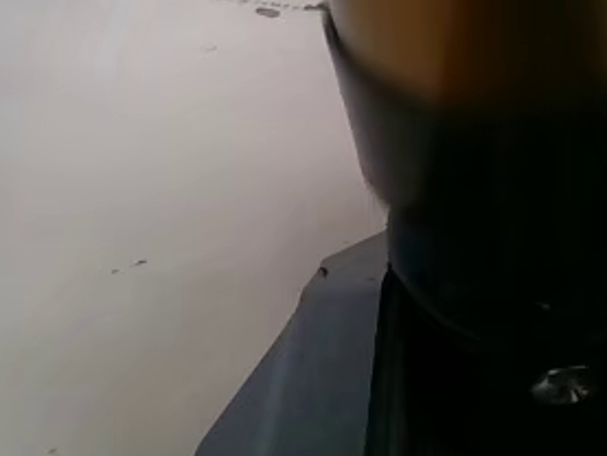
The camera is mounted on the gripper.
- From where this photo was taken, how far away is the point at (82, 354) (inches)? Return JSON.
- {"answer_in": 4.2}
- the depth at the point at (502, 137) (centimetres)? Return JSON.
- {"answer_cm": 6.0}
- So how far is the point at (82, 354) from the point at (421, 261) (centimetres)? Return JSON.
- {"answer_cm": 5.1}
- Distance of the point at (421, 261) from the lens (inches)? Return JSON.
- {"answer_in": 2.8}
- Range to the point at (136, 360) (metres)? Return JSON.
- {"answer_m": 0.104}
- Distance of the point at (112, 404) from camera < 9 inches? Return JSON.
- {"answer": true}
